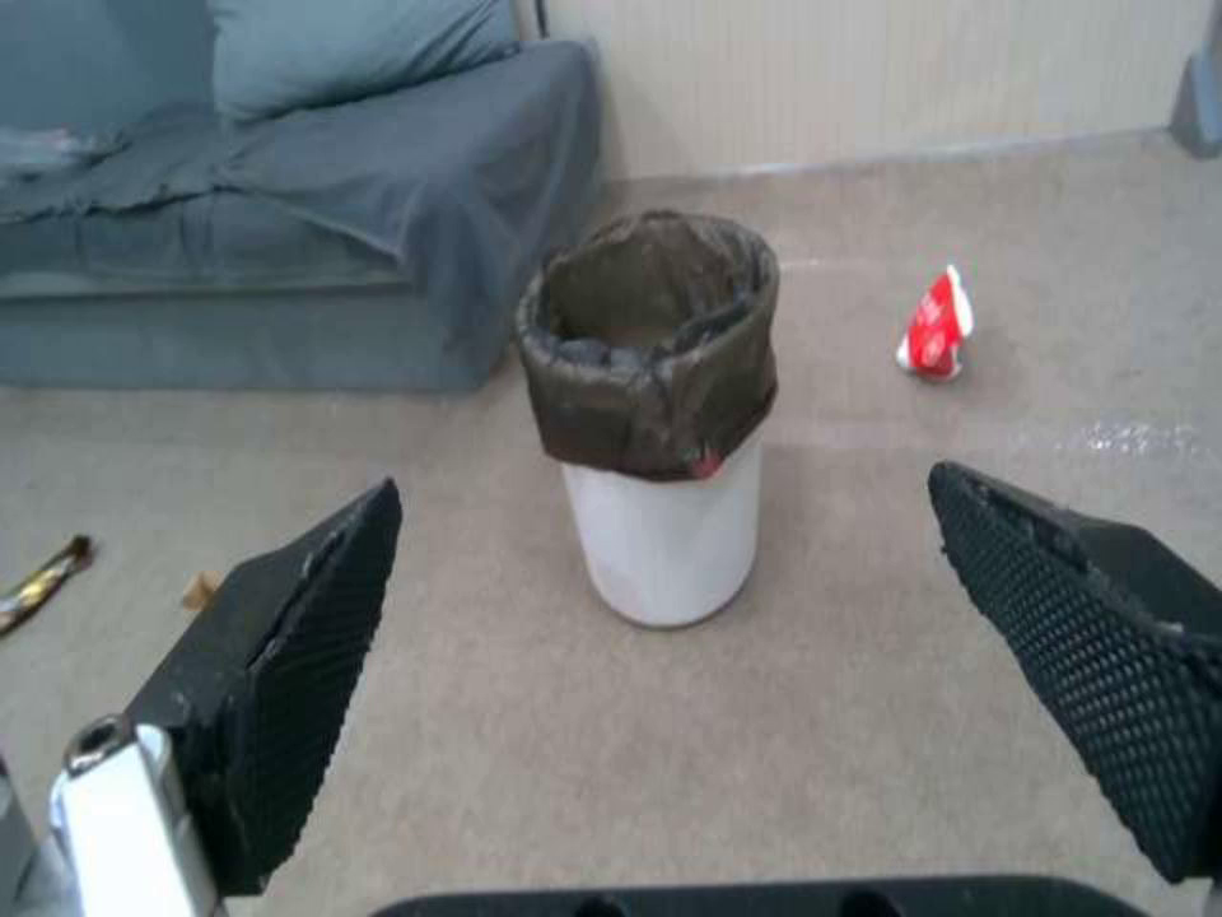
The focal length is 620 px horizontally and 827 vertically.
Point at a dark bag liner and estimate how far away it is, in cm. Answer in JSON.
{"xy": [642, 322], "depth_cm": 72.5}
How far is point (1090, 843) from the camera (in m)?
0.455
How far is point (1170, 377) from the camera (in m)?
0.778
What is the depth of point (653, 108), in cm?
157.1
